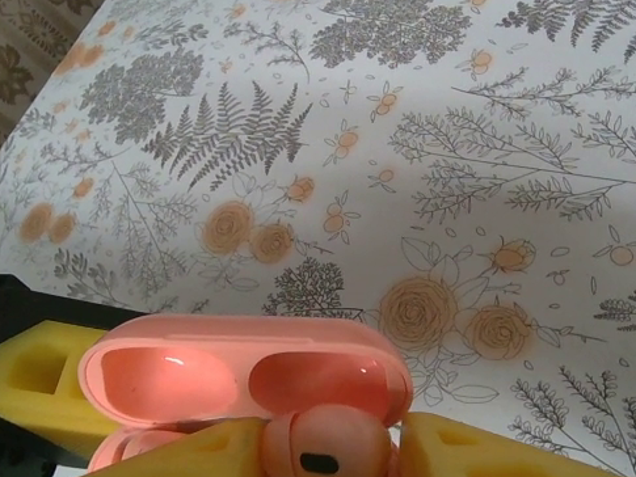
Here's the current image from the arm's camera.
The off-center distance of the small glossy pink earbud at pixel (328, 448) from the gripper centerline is 0.1cm to the left.
